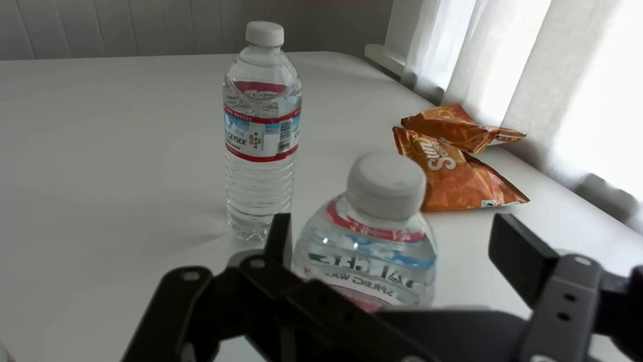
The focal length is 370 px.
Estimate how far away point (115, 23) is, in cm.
85.6
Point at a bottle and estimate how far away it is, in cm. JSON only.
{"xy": [262, 84], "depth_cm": 26.9}
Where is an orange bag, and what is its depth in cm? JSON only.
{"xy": [465, 184], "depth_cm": 43.8}
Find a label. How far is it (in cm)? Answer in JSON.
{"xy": [262, 139], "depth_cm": 28.9}
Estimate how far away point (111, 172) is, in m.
0.423
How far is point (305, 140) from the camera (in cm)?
53.8
